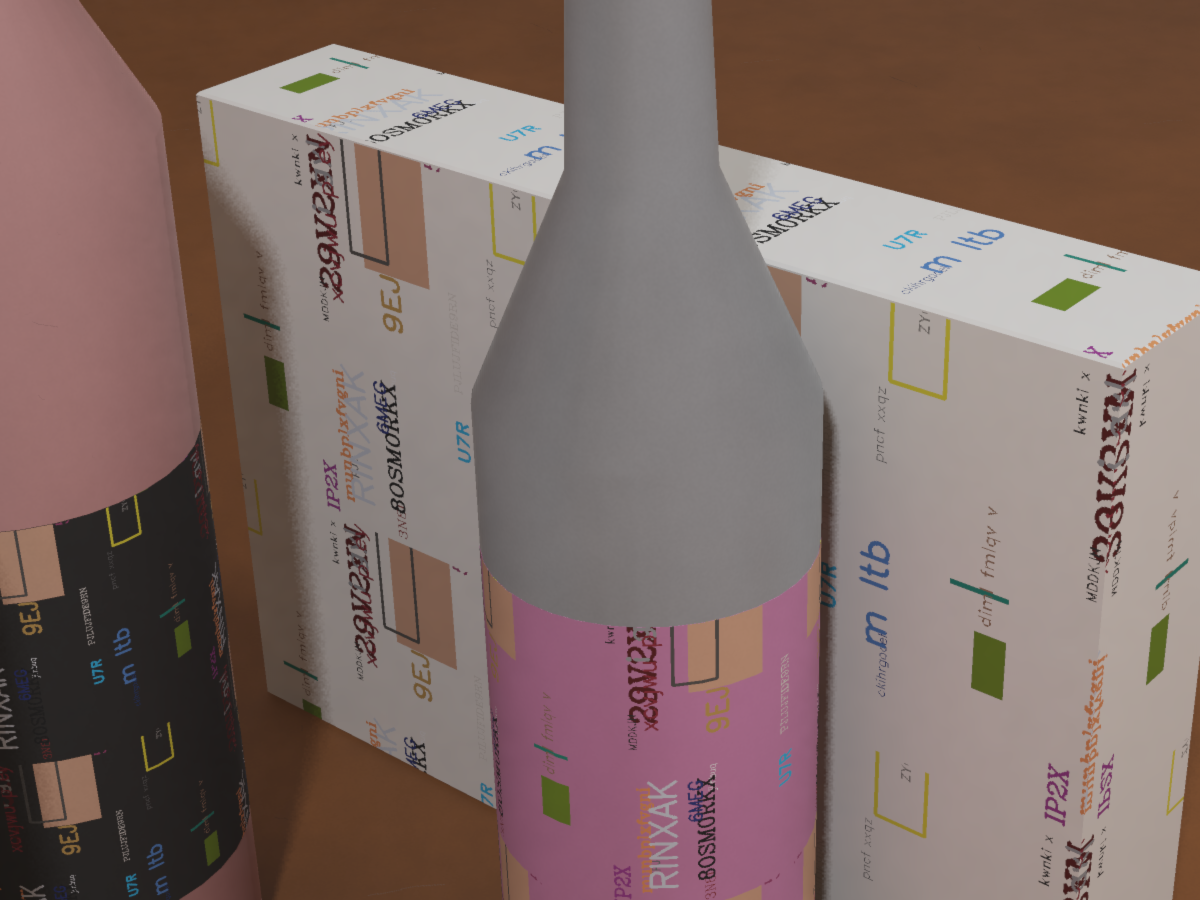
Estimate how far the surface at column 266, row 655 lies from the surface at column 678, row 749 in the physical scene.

25.7cm

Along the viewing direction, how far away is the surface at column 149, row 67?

127.7cm

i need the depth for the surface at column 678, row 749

48.7cm

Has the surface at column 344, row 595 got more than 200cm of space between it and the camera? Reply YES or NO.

NO

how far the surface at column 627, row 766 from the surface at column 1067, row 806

10.5cm

